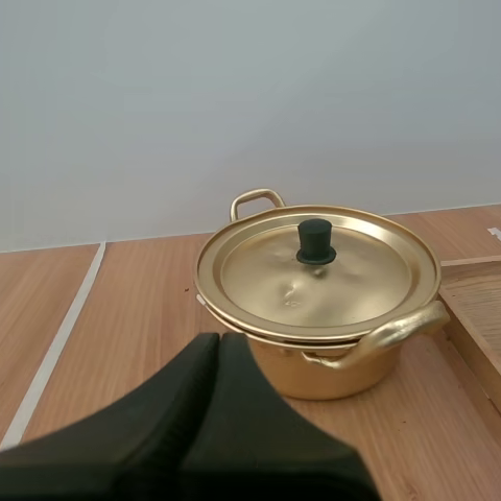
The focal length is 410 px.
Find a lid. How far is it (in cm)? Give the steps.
Pixel: (310, 273)
Opposite edges: (196, 274), (439, 274)
Span in the image = 439 − 196 = 243 px
Real span ≈ 16.5 cm
Depth = focal length × real span / span in the image = 410 × 16.5 / 243 = 27.8 cm
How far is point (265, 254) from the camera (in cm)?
30.2
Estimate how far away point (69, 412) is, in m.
0.277
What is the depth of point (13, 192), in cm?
45.1
